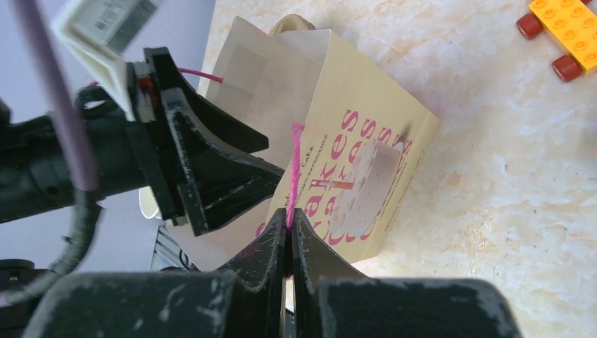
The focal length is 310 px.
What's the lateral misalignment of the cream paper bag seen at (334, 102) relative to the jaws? It's 0.031 metres to the right.
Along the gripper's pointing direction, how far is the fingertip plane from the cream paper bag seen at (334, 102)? 0.104 metres.
